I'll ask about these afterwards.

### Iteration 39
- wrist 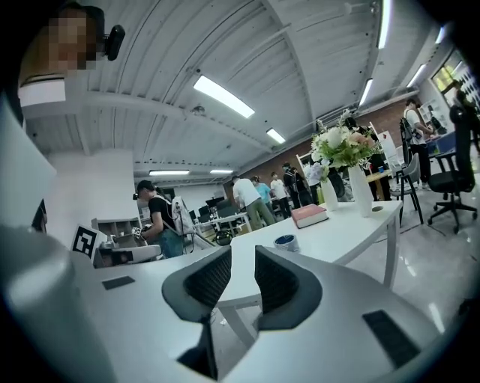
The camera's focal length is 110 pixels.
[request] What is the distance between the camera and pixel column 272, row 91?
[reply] about 1.84 metres
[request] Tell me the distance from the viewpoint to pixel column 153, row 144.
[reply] about 2.13 metres
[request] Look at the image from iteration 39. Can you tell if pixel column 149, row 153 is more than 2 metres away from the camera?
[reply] yep
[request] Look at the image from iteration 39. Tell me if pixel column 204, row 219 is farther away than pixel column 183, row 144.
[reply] yep

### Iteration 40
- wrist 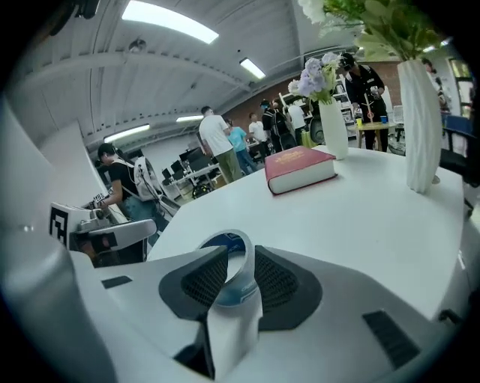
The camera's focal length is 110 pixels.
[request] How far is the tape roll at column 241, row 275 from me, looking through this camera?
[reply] about 0.10 metres
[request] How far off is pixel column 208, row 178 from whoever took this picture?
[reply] about 3.23 metres
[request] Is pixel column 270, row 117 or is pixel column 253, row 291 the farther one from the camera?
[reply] pixel column 270, row 117
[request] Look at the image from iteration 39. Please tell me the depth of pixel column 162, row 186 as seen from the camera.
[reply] about 4.03 metres
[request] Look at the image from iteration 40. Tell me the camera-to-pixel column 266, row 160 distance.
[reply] about 0.45 metres
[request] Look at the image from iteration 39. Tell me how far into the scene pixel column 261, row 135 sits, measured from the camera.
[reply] about 3.53 metres
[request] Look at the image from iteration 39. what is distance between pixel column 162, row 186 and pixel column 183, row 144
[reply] about 2.39 metres
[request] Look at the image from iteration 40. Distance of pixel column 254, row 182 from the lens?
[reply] about 0.43 metres
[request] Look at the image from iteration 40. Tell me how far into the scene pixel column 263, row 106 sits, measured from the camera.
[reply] about 1.90 metres
